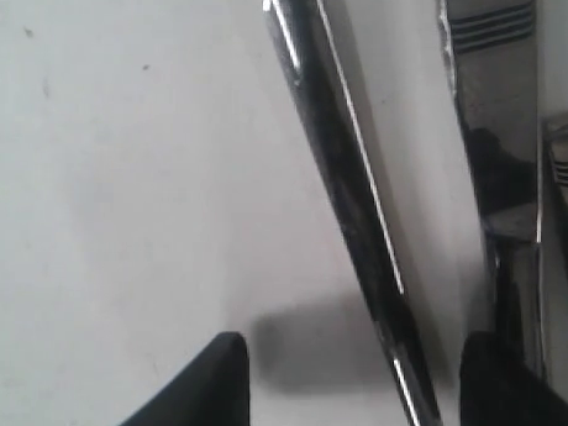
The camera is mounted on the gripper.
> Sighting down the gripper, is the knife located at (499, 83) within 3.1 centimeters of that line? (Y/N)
N
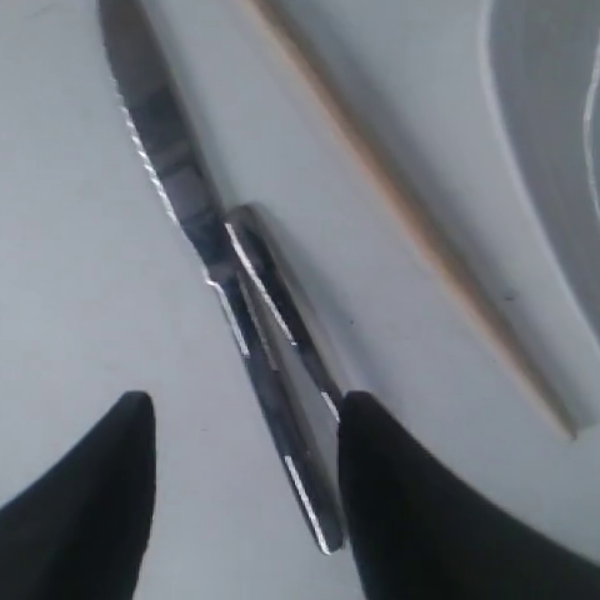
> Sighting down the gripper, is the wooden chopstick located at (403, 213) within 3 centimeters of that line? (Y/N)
N
